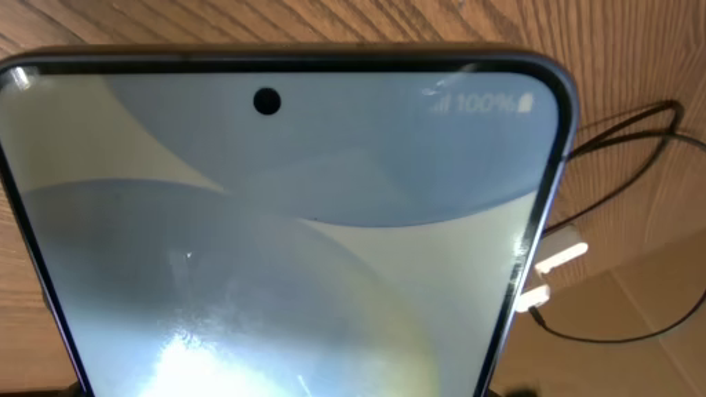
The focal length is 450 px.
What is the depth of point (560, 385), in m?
0.822
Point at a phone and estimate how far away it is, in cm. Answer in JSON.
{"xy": [279, 199], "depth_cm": 6.2}
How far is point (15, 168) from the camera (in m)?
0.063
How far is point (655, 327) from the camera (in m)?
0.761
